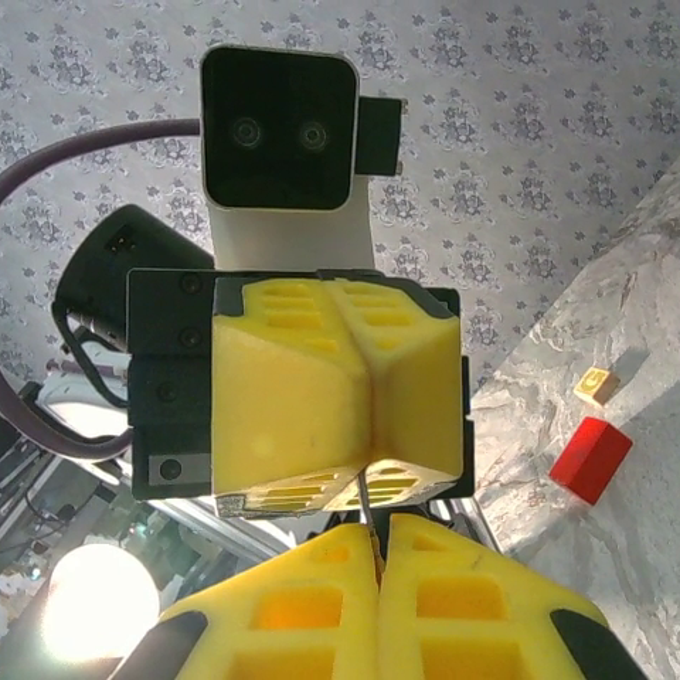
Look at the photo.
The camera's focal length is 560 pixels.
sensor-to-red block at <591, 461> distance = 42.2 cm.
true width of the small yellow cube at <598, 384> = 3.2 cm.
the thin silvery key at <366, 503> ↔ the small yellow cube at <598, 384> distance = 44.4 cm.
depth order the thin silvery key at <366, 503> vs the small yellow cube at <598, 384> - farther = The small yellow cube.
